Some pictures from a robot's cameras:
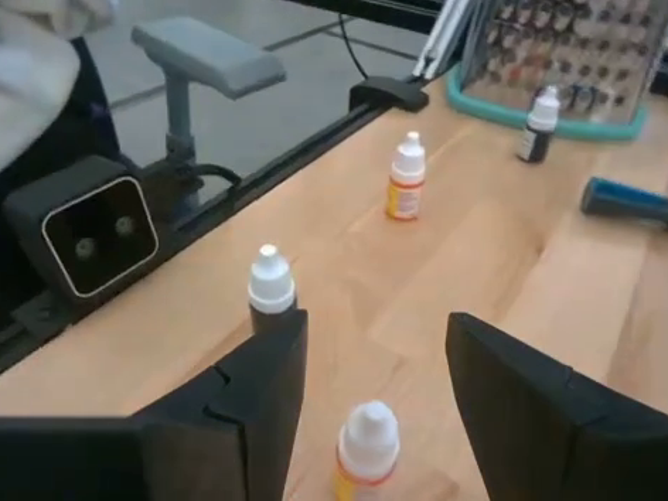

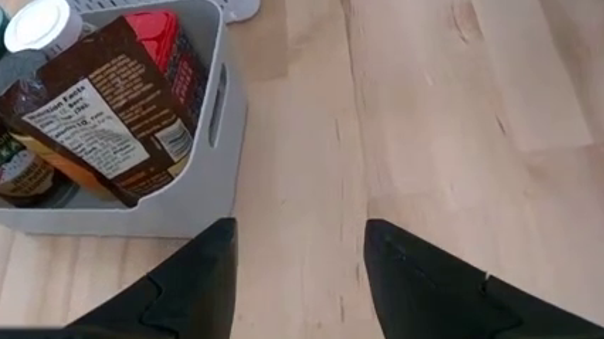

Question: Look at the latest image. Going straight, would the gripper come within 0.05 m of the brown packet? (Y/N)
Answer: N

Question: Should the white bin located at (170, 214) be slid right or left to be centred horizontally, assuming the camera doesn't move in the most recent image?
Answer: right

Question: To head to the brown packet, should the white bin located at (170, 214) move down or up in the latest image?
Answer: up

